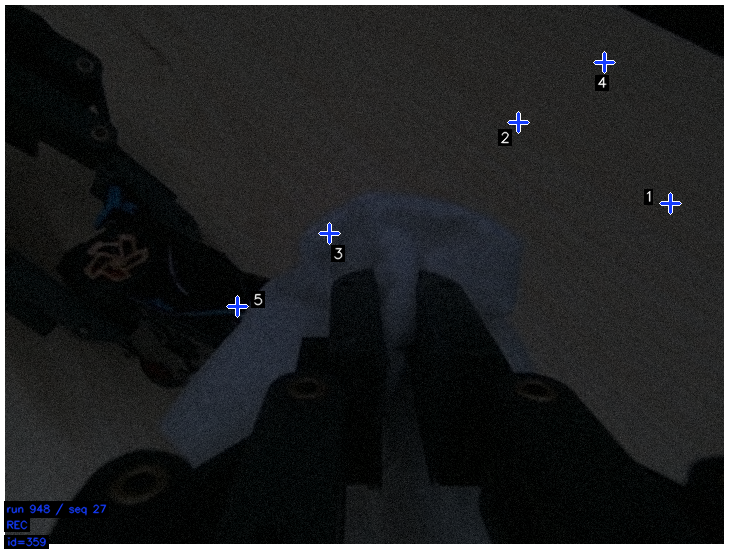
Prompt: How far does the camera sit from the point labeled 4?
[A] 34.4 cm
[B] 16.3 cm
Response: A

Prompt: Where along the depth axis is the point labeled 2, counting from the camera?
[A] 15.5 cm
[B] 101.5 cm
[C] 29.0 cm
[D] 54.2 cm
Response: C

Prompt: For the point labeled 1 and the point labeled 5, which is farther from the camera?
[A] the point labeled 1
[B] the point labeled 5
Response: A

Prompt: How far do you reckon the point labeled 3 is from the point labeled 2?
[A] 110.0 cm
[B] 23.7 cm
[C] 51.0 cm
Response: B

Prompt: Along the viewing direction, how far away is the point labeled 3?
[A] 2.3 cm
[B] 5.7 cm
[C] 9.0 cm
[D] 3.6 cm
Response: C

